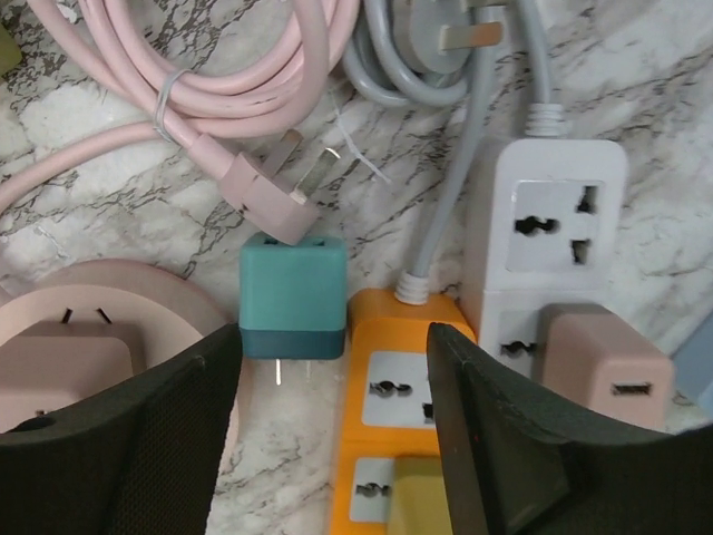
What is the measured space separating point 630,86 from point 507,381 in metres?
0.157

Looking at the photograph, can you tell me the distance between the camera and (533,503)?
6.5 cm

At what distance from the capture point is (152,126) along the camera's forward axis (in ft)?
0.593

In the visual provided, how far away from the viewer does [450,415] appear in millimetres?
115

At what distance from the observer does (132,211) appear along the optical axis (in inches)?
7.68

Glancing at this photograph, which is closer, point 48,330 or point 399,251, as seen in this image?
point 48,330

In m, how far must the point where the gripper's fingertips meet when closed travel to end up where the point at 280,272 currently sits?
0.042

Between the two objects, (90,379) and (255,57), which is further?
(255,57)

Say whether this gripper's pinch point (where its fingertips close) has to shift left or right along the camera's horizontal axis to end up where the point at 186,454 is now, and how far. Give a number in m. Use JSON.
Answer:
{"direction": "left", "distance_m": 0.028}

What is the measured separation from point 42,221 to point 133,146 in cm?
4.9

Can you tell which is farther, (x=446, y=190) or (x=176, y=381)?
(x=446, y=190)

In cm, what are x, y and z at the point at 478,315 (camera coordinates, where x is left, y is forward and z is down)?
(-4.7, 18.6, 1.9)

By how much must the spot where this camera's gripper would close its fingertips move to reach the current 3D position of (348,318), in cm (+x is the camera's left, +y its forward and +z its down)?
(-0.3, 5.5, 0.1)

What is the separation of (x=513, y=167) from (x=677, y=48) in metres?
0.091

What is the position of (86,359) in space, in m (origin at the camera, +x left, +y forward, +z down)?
(0.084, 0.149, 0.029)

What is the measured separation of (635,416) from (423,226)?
0.337ft

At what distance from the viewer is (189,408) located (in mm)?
100

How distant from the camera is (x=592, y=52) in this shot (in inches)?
7.39

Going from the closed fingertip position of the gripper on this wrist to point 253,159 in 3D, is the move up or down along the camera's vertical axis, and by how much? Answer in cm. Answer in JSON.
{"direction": "up", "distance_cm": 5.9}

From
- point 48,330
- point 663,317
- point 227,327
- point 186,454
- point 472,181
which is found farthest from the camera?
point 663,317

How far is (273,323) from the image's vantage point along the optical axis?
0.602 feet

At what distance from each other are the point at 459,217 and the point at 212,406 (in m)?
0.129

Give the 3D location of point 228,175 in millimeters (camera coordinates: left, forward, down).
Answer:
(44, 166, -32)

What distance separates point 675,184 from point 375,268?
13.3 cm

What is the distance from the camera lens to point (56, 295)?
0.568ft

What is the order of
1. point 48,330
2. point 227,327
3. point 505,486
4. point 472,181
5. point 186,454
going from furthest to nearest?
point 472,181 > point 48,330 > point 227,327 > point 186,454 > point 505,486

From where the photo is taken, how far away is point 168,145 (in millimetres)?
188
